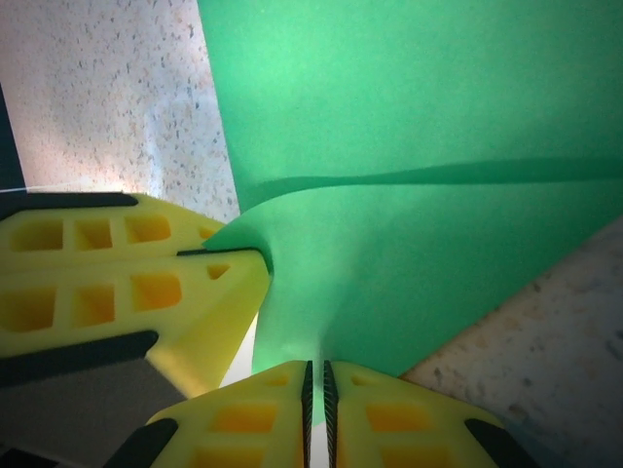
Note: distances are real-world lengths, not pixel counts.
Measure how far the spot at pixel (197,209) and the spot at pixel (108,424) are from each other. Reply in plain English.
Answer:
My estimate is 7.6cm.
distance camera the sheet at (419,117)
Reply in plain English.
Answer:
Maybe 6.5cm.
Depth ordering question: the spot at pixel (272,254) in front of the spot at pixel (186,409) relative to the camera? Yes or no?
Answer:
no
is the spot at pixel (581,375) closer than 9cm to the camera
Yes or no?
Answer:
yes
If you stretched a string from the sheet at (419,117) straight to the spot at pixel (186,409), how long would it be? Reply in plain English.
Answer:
Around 6.4cm.
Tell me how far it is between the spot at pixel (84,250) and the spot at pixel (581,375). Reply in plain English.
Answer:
Roughly 10.1cm.
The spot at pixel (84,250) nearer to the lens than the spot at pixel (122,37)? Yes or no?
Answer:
yes
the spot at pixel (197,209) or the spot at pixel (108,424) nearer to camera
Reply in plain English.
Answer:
The spot at pixel (108,424) is in front.
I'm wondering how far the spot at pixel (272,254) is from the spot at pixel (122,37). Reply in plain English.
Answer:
I'd say 12.2cm.
